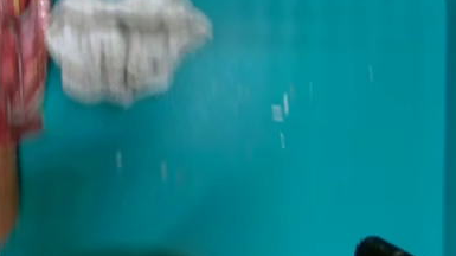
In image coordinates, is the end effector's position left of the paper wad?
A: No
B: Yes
A

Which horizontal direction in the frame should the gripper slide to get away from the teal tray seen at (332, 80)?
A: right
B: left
B

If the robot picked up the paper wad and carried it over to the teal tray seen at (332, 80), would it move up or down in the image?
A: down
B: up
A

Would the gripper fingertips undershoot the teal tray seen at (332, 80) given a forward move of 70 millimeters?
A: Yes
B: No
A

